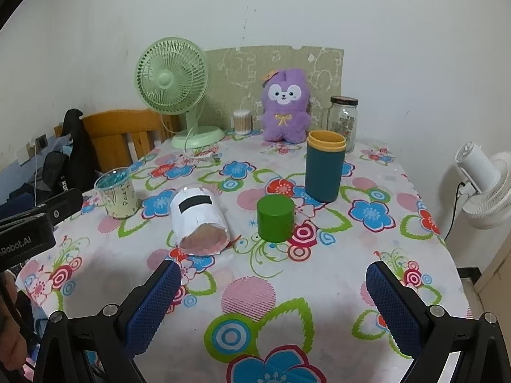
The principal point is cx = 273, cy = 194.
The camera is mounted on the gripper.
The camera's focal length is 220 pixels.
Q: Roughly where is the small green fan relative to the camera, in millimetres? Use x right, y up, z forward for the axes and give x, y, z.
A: (-248, 323, 442)
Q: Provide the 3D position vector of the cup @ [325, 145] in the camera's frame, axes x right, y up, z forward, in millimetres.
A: (76, 79, 313)
